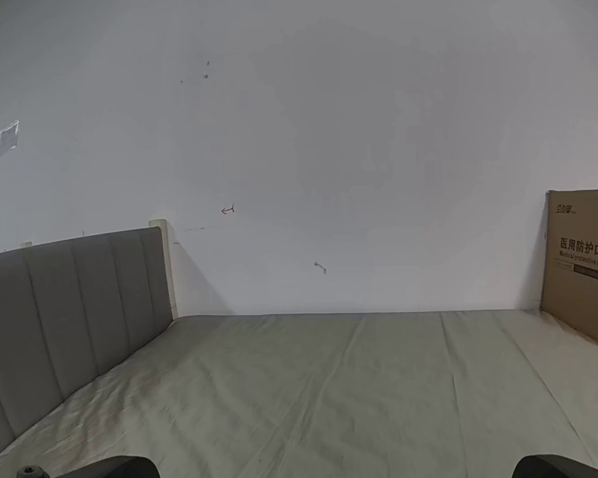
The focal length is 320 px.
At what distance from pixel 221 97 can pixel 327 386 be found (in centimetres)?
107.1

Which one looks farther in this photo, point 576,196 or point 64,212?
point 64,212

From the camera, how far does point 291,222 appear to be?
1.14 metres

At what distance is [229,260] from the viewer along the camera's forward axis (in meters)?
1.18

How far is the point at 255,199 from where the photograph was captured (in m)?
1.15

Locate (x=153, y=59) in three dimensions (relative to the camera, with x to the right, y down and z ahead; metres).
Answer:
(-0.634, -0.800, 1.160)

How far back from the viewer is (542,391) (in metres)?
0.46

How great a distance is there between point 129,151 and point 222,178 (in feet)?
1.49

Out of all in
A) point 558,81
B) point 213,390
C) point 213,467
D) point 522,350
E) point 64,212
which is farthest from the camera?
point 64,212

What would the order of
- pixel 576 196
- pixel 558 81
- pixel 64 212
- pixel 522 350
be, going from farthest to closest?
pixel 64 212 → pixel 558 81 → pixel 576 196 → pixel 522 350

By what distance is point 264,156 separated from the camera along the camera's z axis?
113.6 centimetres

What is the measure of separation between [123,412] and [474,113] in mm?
1393

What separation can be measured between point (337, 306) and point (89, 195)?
1.19 metres

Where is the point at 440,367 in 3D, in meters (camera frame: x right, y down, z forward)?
(0.327, 0.289, 0.633)

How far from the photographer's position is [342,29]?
41.47 inches

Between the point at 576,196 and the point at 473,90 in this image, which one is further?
the point at 473,90

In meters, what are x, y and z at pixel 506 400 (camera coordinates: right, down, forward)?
(0.398, 0.297, 0.457)

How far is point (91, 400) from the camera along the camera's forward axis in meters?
0.54

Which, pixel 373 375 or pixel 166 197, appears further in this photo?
pixel 166 197

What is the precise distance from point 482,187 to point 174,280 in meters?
1.24

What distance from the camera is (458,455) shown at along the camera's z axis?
1.128 ft

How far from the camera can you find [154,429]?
456 millimetres

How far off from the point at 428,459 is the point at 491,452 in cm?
10.4
